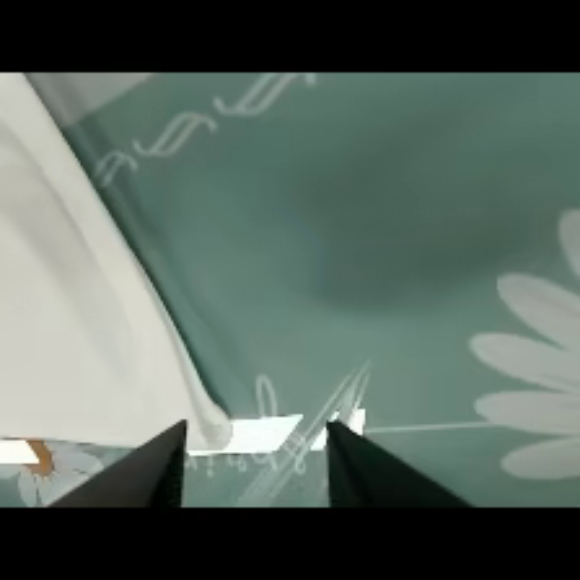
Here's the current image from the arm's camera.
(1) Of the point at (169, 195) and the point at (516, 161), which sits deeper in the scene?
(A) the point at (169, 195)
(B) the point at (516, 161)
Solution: A
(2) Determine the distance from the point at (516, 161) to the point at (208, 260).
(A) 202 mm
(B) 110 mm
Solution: B
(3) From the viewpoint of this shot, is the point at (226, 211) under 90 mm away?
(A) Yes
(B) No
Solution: B
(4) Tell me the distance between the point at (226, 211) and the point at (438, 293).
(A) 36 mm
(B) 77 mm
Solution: B
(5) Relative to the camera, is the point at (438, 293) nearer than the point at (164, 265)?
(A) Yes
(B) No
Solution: A
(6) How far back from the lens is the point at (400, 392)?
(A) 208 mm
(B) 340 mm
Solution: A
